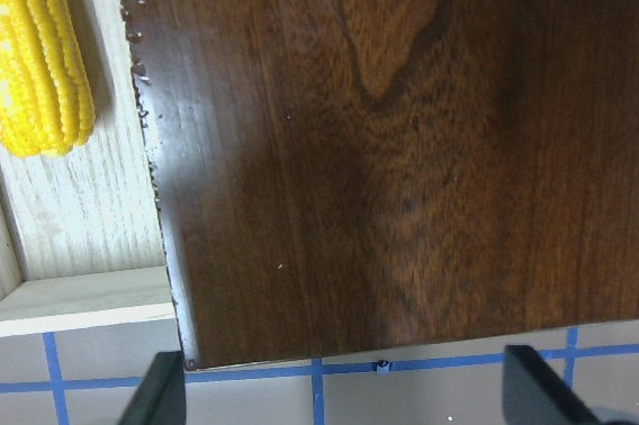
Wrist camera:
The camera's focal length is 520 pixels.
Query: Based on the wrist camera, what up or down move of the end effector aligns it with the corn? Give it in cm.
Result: 10.8 cm up
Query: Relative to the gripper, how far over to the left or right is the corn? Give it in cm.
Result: 14.6 cm left
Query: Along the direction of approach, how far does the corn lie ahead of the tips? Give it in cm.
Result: approx. 10.2 cm
